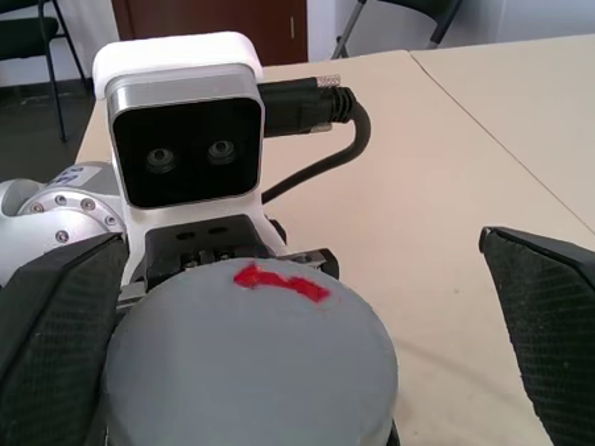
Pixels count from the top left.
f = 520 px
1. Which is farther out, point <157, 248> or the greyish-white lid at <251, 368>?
That would be point <157, 248>.
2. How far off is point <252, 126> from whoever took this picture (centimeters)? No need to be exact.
Roughly 14 cm.
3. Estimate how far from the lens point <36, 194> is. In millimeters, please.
Depth: 224 mm.
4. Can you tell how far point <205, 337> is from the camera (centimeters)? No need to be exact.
Around 8 cm.
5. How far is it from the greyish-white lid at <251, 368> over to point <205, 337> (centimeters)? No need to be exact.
They're about 1 cm apart.
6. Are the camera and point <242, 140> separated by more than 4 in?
yes
